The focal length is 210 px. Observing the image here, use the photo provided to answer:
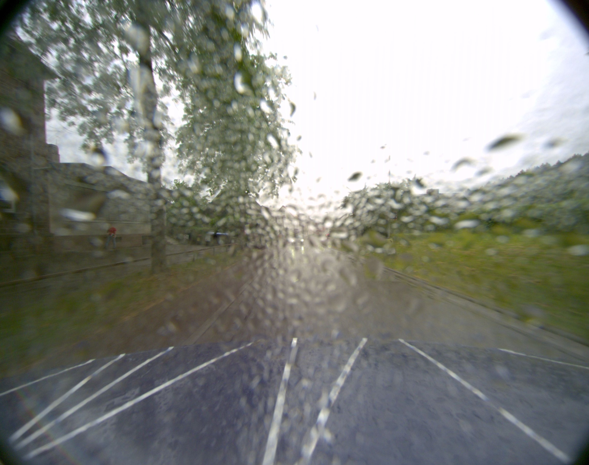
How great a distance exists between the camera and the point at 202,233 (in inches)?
879

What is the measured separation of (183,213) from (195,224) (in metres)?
1.78

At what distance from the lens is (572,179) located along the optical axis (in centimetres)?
3314

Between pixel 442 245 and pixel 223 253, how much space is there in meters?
13.5

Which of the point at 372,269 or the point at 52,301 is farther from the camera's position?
the point at 372,269

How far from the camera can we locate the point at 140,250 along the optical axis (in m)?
15.1

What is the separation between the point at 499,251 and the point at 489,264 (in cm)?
181

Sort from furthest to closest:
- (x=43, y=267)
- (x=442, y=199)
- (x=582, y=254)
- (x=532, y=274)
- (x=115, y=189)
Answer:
1. (x=442, y=199)
2. (x=115, y=189)
3. (x=43, y=267)
4. (x=582, y=254)
5. (x=532, y=274)

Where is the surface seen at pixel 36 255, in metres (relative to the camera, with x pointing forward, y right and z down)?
(10.30, -12.92, 1.04)

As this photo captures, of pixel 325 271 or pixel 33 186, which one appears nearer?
pixel 325 271

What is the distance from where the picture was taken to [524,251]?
734 centimetres

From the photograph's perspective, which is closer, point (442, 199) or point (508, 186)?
point (442, 199)

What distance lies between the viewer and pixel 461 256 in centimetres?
854

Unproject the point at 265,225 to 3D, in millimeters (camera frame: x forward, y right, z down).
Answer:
(22321, -3276, -1030)

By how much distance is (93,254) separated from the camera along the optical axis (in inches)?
473

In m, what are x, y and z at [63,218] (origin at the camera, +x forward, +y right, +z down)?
(11.65, -13.07, -0.92)

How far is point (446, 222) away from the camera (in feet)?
66.2

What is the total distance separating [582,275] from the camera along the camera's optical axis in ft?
16.0

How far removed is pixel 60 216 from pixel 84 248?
2.26 meters

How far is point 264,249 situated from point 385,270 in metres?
14.4

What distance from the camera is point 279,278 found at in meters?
7.92

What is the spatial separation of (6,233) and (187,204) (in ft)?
47.0

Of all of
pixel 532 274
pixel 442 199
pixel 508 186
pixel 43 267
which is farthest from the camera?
pixel 508 186
